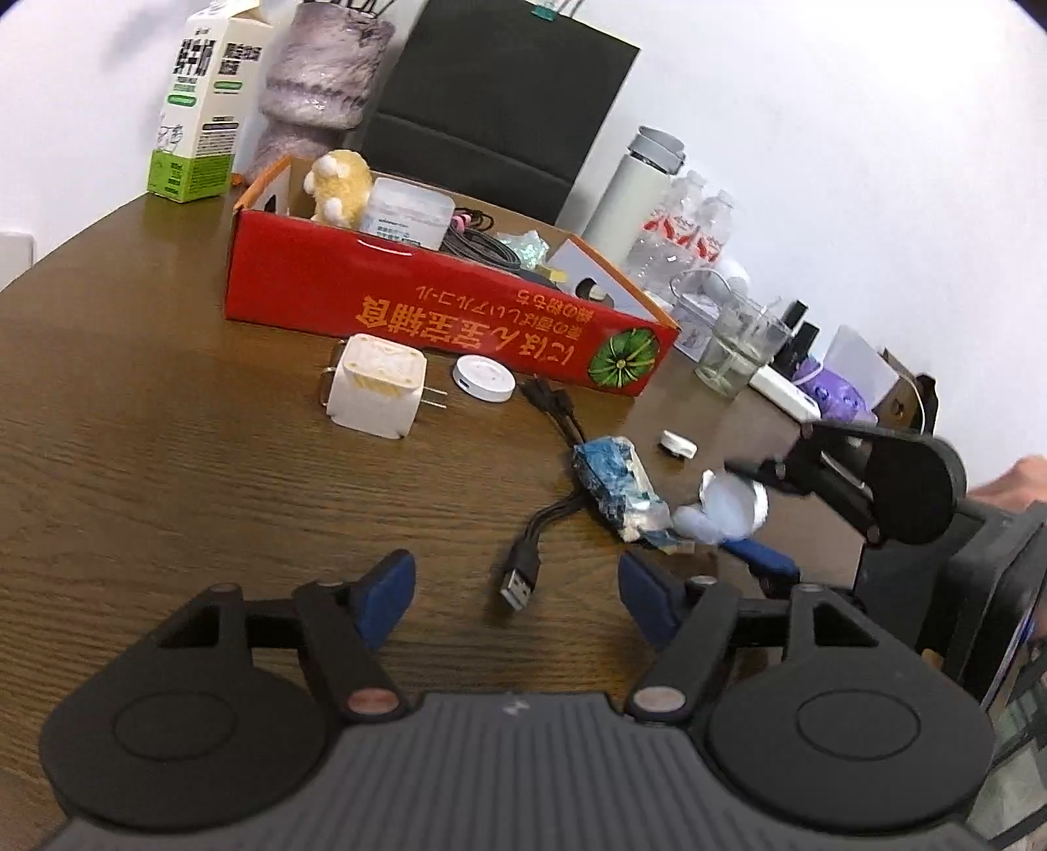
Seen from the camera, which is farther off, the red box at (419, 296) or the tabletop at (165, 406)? The red box
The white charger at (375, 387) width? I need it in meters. 0.043 m
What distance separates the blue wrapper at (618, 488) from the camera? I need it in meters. 0.249 m
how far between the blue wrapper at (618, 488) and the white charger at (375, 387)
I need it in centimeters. 13.0 cm
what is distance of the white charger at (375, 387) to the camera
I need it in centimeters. 21.8 cm
